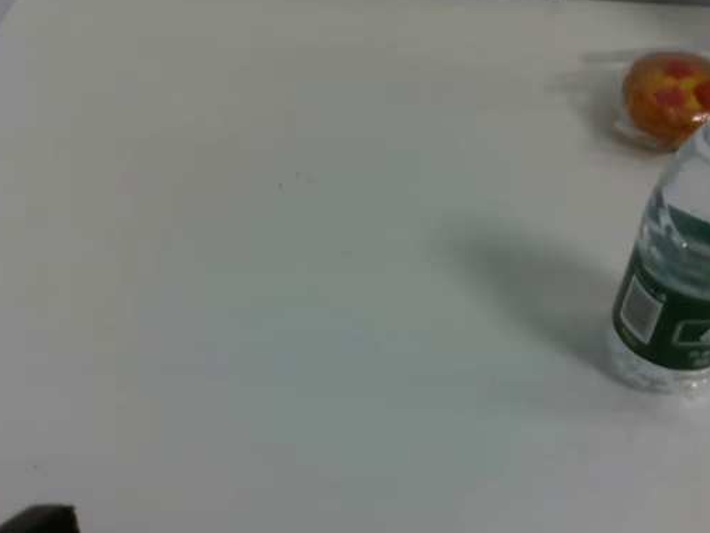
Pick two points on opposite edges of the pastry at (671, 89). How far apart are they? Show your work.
True size ~ 6.2 cm
Endpoints: (634, 127), (704, 57)
Size in the image = sqrt((704 - 634)**2 + (127 - 57)**2) = 99 px
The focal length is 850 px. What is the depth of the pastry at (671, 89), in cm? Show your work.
Depth = focal length * true size / size in the image = 850 * 6.2 / 99 = 53.2 cm
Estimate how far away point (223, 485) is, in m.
0.393
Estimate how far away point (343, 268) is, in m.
0.475
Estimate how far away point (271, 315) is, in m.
0.455
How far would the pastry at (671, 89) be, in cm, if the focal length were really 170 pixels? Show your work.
Depth = focal length * true size / size in the image = 170 * 6.2 / 99 = 10.6 cm
